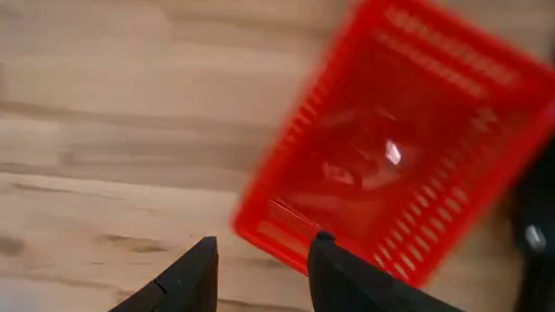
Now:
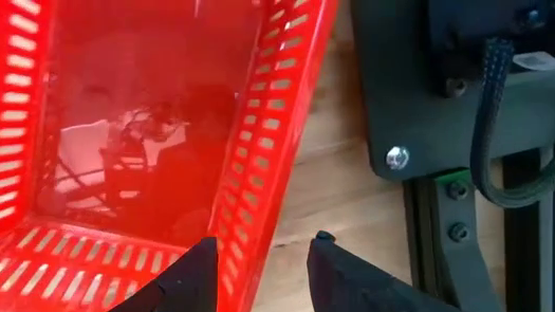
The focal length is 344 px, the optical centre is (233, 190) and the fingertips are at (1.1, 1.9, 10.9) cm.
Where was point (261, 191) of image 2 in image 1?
[442, 232]
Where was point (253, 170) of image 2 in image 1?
[436, 216]
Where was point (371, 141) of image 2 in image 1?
[519, 220]
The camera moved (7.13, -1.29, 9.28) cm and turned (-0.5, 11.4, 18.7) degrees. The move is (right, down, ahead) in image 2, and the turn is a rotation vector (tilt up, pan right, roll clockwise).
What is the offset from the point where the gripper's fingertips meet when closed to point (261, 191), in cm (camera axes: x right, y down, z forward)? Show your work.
Same point in image 1: (442, 232)
Lens distortion: small
With the camera's turn undone = (442, 232) rotated by (0.5, -11.4, -18.7) degrees = (360, 173)
Disparity in x = 360 - 261 = 99 px
Pixels from centre = 360 - 233 = 127 px
Depth = (focal length × move right - pixels from centre × move ahead) / disparity = (344 × 7.13 - 127 × 9.28) / 99 = (2452.72 - 1178.56) / 99 = 1274.16 / 99 = 12.9 cm
Right of the camera = (x - centre x) × depth / focal length = (261 - 233) × 12.9 / 344 = 1.1 cm
Down from the camera = (y - centre y) × depth / focal length = (191 - 190) × 12.9 / 344 = 0.0 cm
Offset = (right, down, depth) - fingertips = (1.1, 0.0, 12.9) - (1.1, 1.9, 10.9) = (0.0, -1.9, 2.0) cm
Between the fingers? no
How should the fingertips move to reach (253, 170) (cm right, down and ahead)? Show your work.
Same point in image 1: (436, 216)
Lens distortion: small
With the camera's turn undone = (436, 216) rotated by (0.5, -11.4, -18.7) degrees = (351, 161)
Disparity in x = 351 - 253 = 98 px
Pixels from centre = 351 - 233 = 118 px
Depth = (focal length × move right - pixels from centre × move ahead) / disparity = (344 × 7.13 - 118 × 9.28) / 98 = (2452.72 - 1095.04) / 98 = 1357.68 / 98 = 13.9 cm
Right of the camera = (x - centre x) × depth / focal length = (253 - 233) × 13.9 / 344 = 0.8 cm
Down from the camera = (y - centre y) × depth / focal length = (170 - 190) × 13.9 / 344 = -0.8 cm
Offset = (right, down, depth) - fingertips = (0.8, -0.8, 13.9) - (1.1, 1.9, 10.9) = (-0.3, -2.7, 3.0) cm
Between the fingers? no
